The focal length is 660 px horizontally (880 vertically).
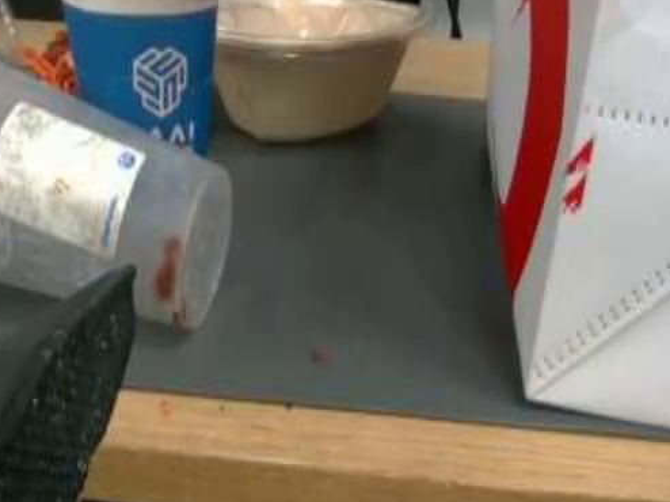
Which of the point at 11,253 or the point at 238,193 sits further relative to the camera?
the point at 238,193

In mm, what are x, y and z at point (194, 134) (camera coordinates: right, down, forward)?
(-77, -48, 365)

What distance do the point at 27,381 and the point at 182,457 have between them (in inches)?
6.48

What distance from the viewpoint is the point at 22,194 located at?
282mm

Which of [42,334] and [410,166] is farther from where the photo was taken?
[410,166]

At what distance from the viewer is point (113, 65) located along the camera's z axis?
330 mm

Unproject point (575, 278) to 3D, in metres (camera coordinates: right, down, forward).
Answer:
(0.090, 0.008, 0.244)

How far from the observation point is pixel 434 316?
326mm

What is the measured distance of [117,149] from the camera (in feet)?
0.95

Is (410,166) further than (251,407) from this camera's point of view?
Yes

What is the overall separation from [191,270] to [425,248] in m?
0.15

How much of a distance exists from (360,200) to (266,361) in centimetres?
16.0

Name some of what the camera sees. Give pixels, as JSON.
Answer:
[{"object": "toppled clear lidded cup", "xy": [23, 177]}]

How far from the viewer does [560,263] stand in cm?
24.3

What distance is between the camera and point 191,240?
292 millimetres

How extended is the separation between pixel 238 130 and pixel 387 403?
0.963 feet

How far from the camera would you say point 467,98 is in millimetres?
653

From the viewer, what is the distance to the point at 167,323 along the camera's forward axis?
301 mm
